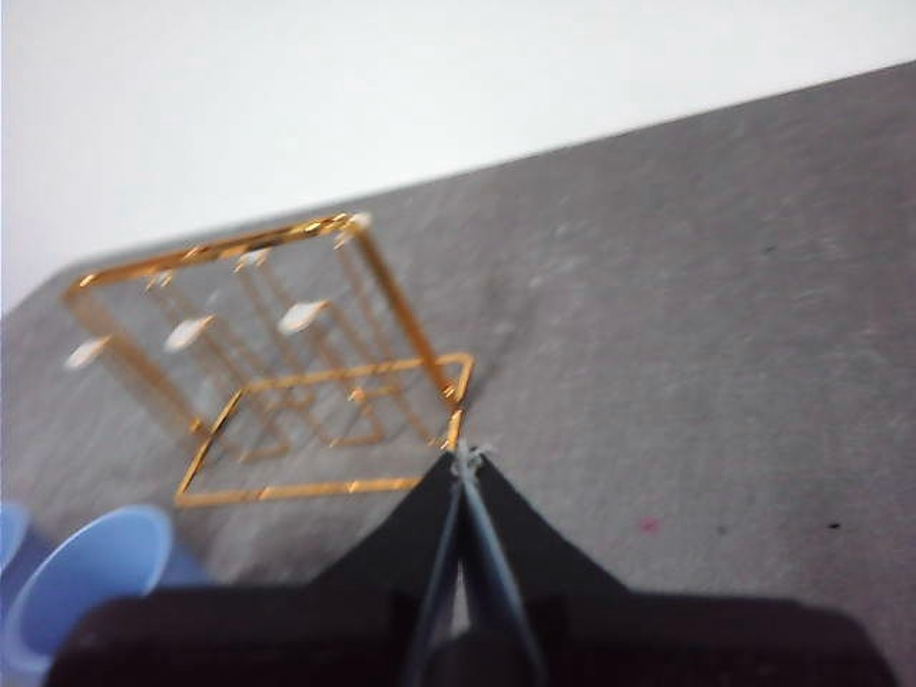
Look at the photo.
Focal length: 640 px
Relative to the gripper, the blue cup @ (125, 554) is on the left.
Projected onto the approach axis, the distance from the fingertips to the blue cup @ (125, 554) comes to 18 centimeters.
